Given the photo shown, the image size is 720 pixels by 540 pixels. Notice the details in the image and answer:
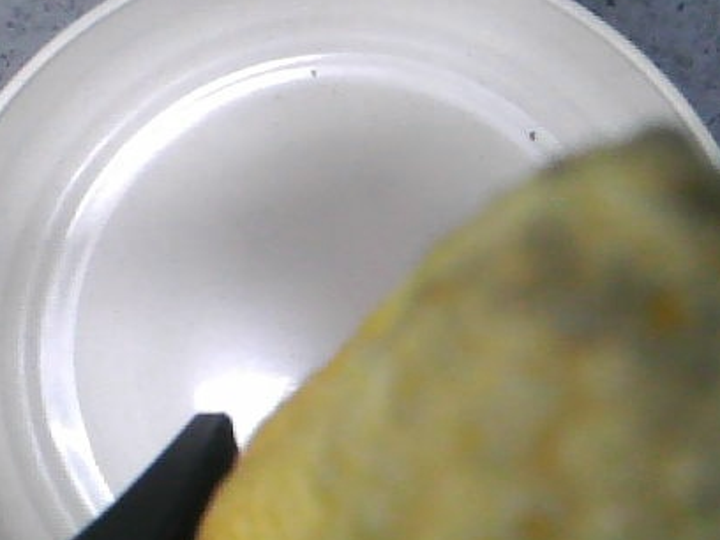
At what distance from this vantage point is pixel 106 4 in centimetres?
19.6

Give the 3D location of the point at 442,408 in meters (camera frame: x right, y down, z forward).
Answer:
(0.007, 0.011, 0.071)

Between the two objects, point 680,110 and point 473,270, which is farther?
point 680,110

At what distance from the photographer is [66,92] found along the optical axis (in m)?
0.201

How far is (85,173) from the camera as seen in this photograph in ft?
0.683

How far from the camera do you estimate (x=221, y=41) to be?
202 mm

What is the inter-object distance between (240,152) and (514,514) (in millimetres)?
154

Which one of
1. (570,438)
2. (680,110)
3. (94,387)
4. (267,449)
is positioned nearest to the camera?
(570,438)

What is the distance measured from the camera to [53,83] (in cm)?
20.0

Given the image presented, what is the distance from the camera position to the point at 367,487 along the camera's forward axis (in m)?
0.073

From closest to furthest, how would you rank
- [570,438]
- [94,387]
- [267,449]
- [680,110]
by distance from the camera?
[570,438] < [267,449] < [680,110] < [94,387]

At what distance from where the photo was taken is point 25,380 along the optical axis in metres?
0.214

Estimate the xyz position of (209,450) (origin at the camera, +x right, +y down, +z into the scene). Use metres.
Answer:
(-0.018, 0.022, 0.107)

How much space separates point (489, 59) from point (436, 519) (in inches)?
5.94

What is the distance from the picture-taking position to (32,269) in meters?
0.211

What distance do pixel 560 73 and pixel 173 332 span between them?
112 mm

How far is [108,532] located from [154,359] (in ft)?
0.433

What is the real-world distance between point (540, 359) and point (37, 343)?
0.177 m

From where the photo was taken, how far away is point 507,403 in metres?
0.065

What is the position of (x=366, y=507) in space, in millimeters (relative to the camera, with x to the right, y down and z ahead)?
(1, 20, 73)

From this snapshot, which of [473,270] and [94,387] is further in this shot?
[94,387]

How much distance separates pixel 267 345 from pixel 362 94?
66mm

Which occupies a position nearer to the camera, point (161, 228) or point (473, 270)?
point (473, 270)
